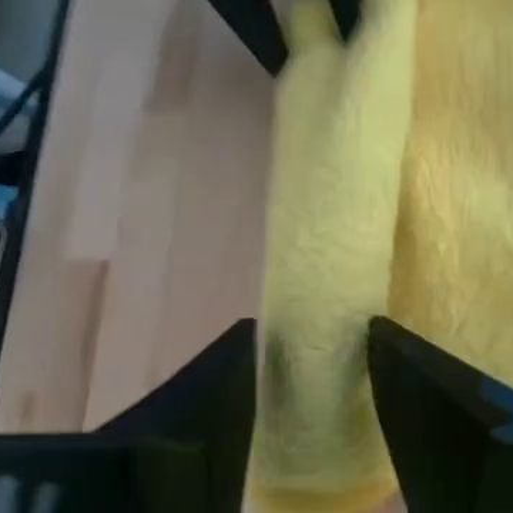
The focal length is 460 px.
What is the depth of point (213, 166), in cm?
19.3
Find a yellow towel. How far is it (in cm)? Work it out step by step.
Pixel: (324, 470)
Edge pixels: (268, 253), (391, 258)
Size in pixels = sqrt((391 - 268)^2 + (258 - 253)^2) = 123 px
True size: about 2.9 cm
Distance = focal length * true size / size in pixels = 460 * 2.9 / 123 = 10.8 cm
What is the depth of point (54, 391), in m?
0.24
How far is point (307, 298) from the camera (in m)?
0.10
